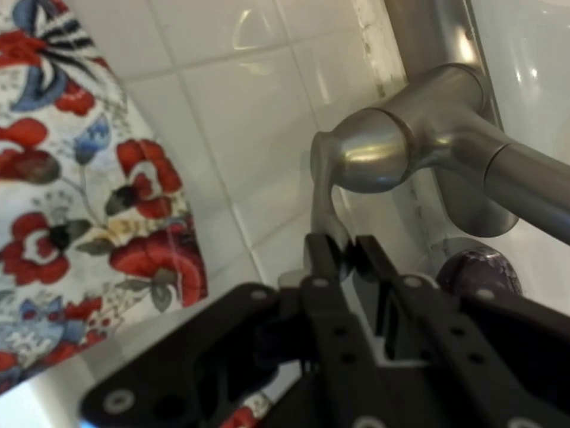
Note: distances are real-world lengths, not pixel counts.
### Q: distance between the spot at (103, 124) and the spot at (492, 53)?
About 33.2 cm, straight-line.

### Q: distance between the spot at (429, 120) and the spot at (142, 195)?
About 19.3 cm, straight-line.

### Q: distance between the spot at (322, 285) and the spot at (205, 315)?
About 3.5 cm, straight-line.

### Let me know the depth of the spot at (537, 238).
I'd estimate 38.8 cm.

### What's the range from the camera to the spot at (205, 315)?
Somewhere near 11.0 cm.

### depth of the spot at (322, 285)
It's roughly 12.6 cm from the lens.

